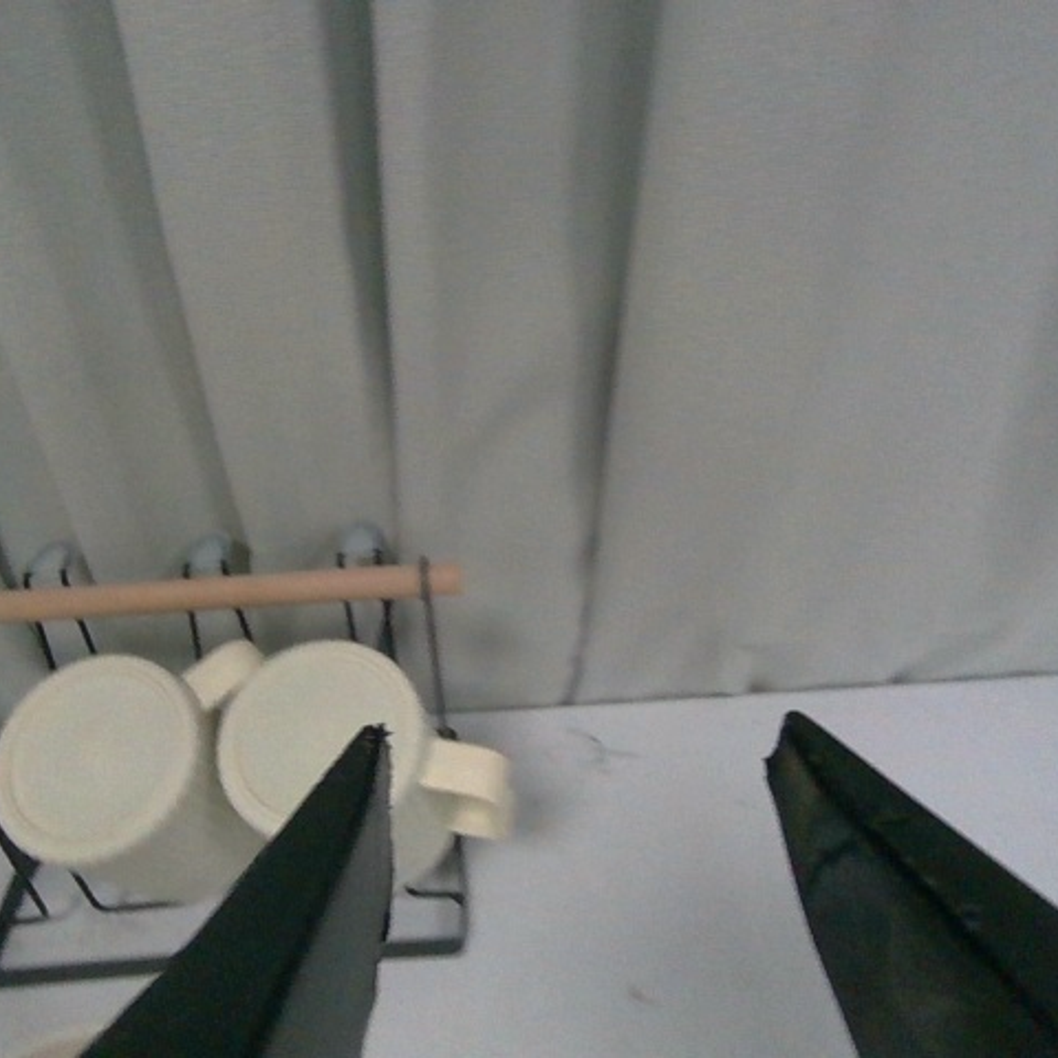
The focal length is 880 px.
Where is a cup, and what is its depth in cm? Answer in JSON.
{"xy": [104, 783], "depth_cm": 29.7}
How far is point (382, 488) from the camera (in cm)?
38.8
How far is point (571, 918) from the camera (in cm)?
41.6
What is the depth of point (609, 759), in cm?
49.2
